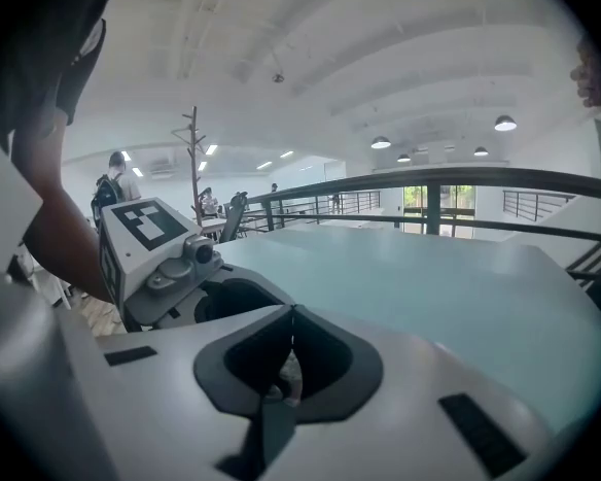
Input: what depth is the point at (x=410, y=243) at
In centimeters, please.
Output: About 49.4 centimeters.
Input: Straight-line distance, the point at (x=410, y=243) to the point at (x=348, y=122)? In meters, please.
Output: Estimated: 5.493 meters.
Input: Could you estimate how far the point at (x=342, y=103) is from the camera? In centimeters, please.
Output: 337.3 centimeters.
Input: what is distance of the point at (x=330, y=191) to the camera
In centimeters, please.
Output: Estimated at 99.2 centimeters.
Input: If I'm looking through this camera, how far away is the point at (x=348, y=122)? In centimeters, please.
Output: Approximately 419.0 centimeters.
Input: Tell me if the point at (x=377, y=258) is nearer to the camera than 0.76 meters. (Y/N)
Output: Y
